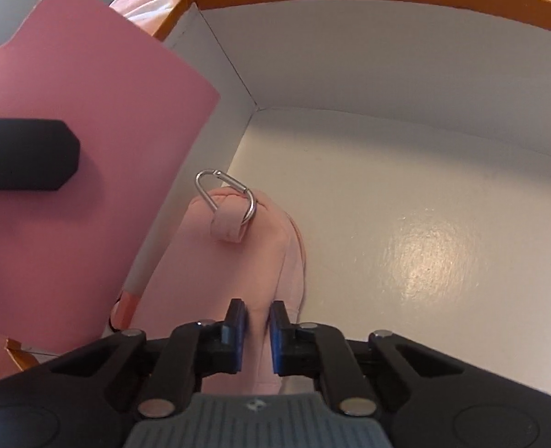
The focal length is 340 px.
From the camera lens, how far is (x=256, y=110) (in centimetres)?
25.4

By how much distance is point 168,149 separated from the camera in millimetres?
96

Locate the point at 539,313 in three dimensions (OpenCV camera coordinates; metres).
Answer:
(0.147, 0.049, 0.145)

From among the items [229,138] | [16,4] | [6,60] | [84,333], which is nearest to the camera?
[6,60]

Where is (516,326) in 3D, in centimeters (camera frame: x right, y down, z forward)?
(13.2, 5.5, 14.7)

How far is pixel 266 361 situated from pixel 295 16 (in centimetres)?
16.6

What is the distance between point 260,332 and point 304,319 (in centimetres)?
5.9

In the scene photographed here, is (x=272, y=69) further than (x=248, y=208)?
Yes

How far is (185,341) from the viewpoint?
3.32 inches

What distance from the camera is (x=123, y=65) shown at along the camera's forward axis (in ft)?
0.271

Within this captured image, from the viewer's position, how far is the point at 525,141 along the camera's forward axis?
172 mm

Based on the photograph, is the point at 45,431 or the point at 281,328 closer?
the point at 45,431

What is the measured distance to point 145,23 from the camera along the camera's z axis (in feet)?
0.756

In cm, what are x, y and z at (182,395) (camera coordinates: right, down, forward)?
(-1.8, 3.4, 6.0)

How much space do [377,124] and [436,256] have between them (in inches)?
3.77

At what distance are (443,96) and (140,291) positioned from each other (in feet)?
0.663

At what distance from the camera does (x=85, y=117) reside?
0.256 ft

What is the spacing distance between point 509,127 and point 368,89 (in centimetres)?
9.3

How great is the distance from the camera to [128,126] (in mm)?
87

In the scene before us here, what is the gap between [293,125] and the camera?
0.238 meters

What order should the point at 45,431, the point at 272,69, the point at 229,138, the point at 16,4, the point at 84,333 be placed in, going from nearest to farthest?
1. the point at 45,431
2. the point at 84,333
3. the point at 272,69
4. the point at 229,138
5. the point at 16,4

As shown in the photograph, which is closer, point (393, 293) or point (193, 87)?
point (193, 87)

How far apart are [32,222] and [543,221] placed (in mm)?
239
